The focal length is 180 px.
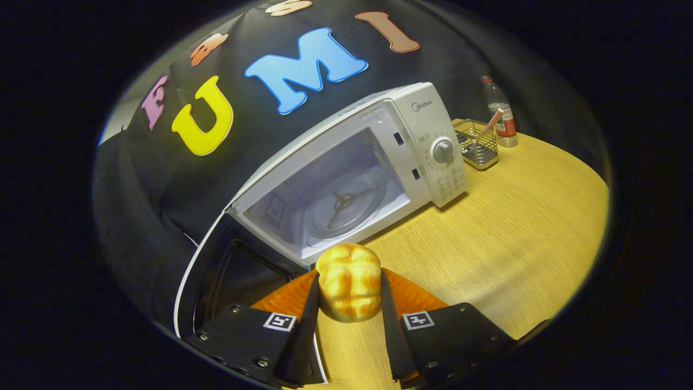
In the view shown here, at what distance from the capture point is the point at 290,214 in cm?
43.2

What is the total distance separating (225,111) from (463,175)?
2.387 feet

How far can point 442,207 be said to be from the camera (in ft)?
1.018

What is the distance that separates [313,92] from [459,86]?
0.532m

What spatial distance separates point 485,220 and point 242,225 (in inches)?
16.26

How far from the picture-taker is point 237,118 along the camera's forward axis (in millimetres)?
452

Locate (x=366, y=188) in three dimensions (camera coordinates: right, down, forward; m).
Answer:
(0.036, -0.038, 0.416)

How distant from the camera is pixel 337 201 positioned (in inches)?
17.18

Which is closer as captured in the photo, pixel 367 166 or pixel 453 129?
pixel 453 129

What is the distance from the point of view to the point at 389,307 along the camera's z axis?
8.2 cm

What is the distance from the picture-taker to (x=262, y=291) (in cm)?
22.6

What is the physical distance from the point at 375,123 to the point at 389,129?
0.023m

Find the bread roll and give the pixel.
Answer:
(349, 287)

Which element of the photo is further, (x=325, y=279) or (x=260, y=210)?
(x=260, y=210)

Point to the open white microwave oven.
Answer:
(373, 162)

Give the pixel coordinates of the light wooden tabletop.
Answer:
[503, 228]

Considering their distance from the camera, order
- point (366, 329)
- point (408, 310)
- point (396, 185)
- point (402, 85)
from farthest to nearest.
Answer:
point (402, 85) > point (396, 185) > point (366, 329) > point (408, 310)

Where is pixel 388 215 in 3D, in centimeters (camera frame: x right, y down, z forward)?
(7.0, 2.9, 32.5)

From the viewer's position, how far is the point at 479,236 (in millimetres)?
224

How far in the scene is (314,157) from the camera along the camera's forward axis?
0.710ft
